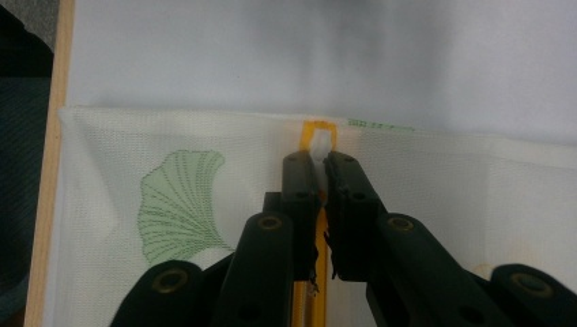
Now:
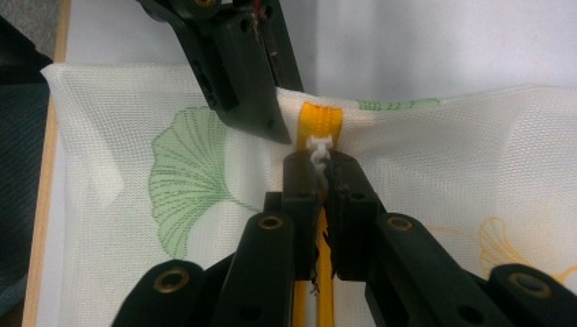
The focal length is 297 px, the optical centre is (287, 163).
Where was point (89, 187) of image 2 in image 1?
[84, 225]
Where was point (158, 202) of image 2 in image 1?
[147, 240]
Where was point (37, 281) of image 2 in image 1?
[33, 311]
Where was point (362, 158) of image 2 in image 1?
hidden
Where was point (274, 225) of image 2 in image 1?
on the gripper
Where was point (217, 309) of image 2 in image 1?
on the gripper
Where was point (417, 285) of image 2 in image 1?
on the gripper
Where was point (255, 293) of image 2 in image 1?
on the gripper
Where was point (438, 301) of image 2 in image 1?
on the gripper
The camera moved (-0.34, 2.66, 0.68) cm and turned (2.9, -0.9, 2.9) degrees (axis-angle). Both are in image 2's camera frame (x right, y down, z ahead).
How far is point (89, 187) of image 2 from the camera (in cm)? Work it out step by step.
In image 1: (84, 225)
Lens distortion: small
Corrected for the turn = (84, 225) rotated by (-2.9, 0.9, -2.9) degrees = (92, 250)
Shift in y = 250 - 187 = 63 px
Pixels from centre = 250 - 163 = 87 px
Depth = (focal length * move down - pixels from centre * move ahead) / shift = (297 * 2.66 - 87 * 0.68) / 63 = (790.02 - 59.16) / 63 = 730.86 / 63 = 11.6 cm
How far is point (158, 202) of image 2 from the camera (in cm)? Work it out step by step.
In image 1: (147, 240)
Lens distortion: small
Corrected for the turn = (147, 240) rotated by (-2.9, 0.9, -2.9) degrees = (155, 263)
Shift in y = 263 - 202 = 61 px
Pixels from centre = 263 - 163 = 100 px
Depth = (focal length * move down - pixels from centre * move ahead) / shift = (297 * 2.66 - 100 * 0.68) / 61 = (790.02 - 68) / 61 = 722.02 / 61 = 11.8 cm
